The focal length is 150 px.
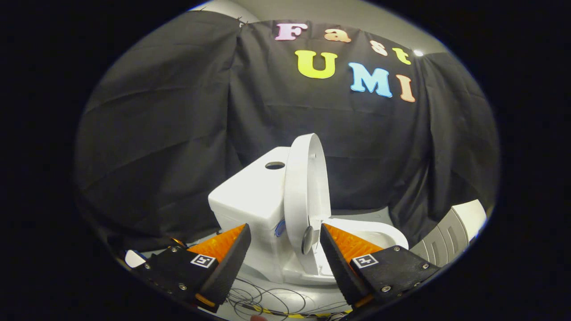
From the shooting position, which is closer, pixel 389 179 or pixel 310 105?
pixel 310 105

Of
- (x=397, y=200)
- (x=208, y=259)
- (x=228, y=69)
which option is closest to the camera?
(x=208, y=259)

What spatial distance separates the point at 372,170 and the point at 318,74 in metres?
0.903

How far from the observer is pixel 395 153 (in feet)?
3.023

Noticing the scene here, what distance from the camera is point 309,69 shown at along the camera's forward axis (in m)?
0.805

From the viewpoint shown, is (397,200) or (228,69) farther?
(397,200)

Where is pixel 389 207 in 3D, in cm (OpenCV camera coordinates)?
(90.6, 42.3, 104.8)

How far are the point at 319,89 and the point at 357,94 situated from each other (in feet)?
0.885

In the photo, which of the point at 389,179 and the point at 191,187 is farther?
the point at 389,179

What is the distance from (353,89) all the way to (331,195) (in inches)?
36.56

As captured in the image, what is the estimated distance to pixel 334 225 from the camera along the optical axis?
444 millimetres

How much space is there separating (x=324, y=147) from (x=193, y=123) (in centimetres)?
86.1

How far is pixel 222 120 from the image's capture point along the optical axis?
2.895 ft

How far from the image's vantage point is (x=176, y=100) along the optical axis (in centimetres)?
54.5

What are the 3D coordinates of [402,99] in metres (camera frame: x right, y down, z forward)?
(0.894, -0.612, 0.773)

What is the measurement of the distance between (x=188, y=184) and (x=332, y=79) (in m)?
1.202

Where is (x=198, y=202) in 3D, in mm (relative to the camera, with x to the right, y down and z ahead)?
(-533, 243, 712)

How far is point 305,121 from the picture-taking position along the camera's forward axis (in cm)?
92.4

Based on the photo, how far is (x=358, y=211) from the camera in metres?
1.081

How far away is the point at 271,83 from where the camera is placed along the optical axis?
0.849 metres

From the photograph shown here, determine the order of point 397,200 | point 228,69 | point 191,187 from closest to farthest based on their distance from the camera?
point 191,187 → point 228,69 → point 397,200

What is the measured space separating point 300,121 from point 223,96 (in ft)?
1.918

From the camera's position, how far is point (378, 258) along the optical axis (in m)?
0.064
